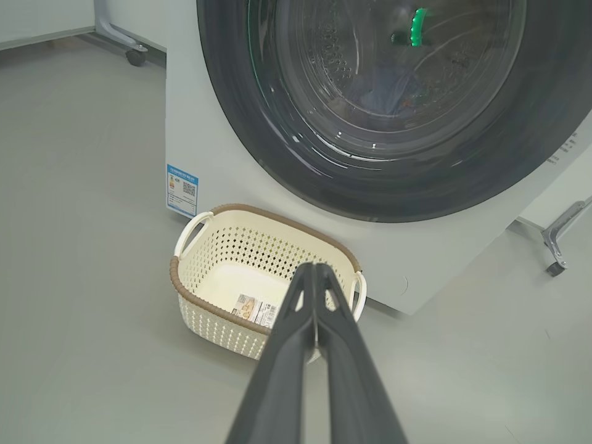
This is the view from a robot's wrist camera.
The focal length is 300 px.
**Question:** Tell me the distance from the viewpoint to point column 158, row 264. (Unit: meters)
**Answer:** 0.598 m

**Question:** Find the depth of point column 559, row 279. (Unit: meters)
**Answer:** 1.051 m

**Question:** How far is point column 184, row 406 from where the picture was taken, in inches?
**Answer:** 17.2 in

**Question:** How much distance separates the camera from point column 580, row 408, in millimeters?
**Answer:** 652 mm

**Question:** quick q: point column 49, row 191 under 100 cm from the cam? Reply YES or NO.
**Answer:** YES

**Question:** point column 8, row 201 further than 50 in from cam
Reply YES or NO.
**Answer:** NO

